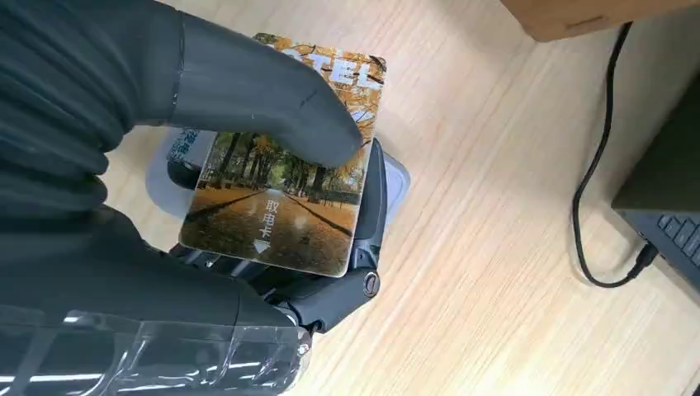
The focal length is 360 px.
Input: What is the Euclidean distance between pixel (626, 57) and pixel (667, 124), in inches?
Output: Approx. 2.9 inches.
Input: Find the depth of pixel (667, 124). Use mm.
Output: Approx. 300 millimeters.
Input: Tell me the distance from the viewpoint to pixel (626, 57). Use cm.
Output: Approx. 28.1 centimeters.
